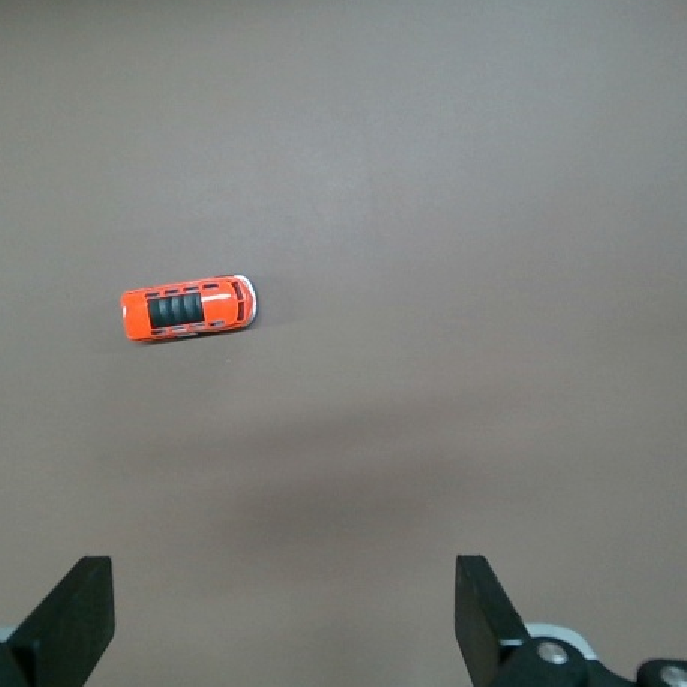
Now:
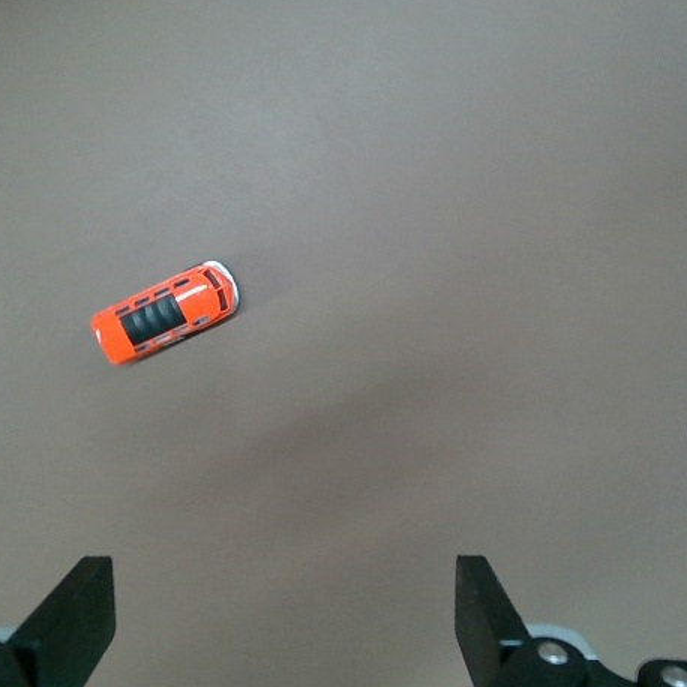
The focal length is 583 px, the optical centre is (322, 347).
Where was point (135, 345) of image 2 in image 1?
[154, 328]
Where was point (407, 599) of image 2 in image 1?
[326, 632]
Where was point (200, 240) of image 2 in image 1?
[237, 254]
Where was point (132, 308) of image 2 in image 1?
[161, 295]
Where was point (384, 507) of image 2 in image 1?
[330, 540]
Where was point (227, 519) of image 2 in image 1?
[185, 509]
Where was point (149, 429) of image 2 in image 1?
[141, 406]
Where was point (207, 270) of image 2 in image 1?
[236, 282]
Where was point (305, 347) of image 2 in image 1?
[301, 373]
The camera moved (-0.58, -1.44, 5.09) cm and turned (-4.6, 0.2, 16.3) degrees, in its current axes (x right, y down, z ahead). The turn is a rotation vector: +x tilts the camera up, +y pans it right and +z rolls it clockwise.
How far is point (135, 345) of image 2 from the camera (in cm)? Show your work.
In image 1: (154, 328)
Lens distortion: small
With the camera's turn undone = (154, 328) rotated by (4.6, -0.2, -16.3) degrees = (146, 330)
Shift in y = 330 − 345 = -15 px
Pixels from centre = 330 − 347 = -17 px
Depth = (focal length × move down − pixels from centre × move ahead) ÷ shift = (583 × (-1.44) − (-17) × 5.09) ÷ (-15) = (-839.52 − (-86.53)) ÷ (-15) = -752.99 ÷ (-15) = 50.2 cm
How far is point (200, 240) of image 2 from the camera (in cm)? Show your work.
In image 1: (237, 254)
Lens distortion: small
With the camera's turn undone = (237, 254) rotated by (4.6, -0.2, -16.3) degrees = (204, 234)
Shift in y = 234 − 240 = -6 px, too small to triangulate
Depth by eye ≈ 52.3 cm
